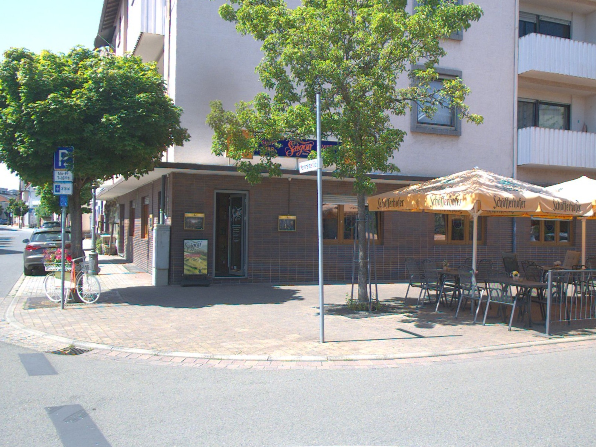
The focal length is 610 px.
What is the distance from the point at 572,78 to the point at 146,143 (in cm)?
1437

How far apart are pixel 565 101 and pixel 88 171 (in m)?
16.7

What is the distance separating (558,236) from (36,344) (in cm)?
1686

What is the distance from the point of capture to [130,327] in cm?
1007

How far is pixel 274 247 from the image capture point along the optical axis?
54.2 ft

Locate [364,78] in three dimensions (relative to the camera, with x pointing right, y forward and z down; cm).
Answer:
(117, 1078, -245)

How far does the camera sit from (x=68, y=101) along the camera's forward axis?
1149 cm

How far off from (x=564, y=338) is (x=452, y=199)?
9.01ft

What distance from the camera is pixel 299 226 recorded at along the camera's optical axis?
16738mm

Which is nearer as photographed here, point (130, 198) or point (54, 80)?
point (54, 80)

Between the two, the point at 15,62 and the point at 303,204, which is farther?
the point at 303,204

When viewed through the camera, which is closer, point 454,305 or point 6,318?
point 6,318

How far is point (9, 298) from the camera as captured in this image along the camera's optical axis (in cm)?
1431

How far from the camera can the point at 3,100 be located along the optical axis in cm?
1238

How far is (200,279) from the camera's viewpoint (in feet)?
50.9

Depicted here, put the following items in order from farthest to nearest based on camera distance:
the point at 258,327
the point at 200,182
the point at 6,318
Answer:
1. the point at 200,182
2. the point at 6,318
3. the point at 258,327

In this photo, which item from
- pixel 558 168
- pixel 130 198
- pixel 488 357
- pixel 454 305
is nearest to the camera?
pixel 488 357

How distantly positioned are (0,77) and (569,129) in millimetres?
17997

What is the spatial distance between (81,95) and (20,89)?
1.20 m

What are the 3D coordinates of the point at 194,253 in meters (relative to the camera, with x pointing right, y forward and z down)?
(-2.56, 15.26, 0.71)

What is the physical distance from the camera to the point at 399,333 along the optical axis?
31.4 ft

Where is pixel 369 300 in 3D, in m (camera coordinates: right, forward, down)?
(1.39, 11.82, 1.43)

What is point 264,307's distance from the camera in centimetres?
1198
